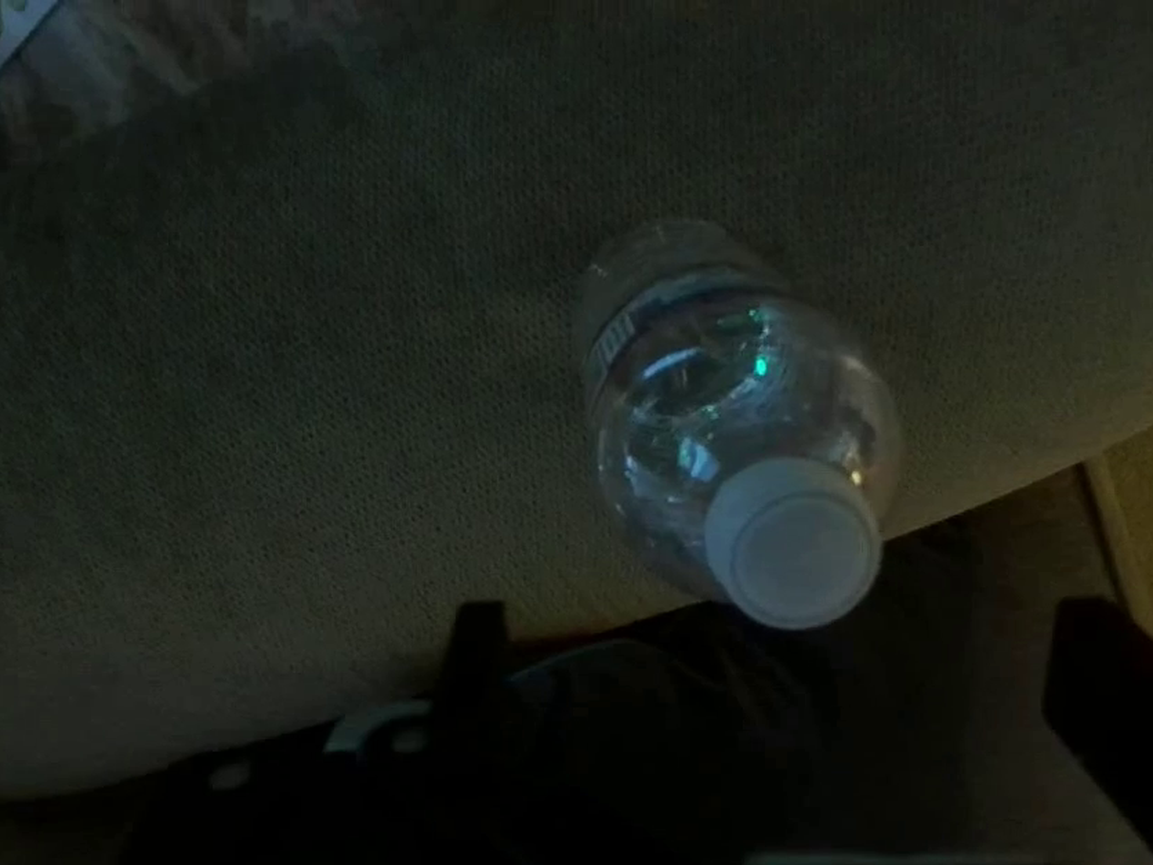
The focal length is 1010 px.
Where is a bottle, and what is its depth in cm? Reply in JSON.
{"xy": [744, 423], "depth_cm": 18.3}
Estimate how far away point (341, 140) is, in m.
0.352
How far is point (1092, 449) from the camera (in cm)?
44.1
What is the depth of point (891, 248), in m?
0.349
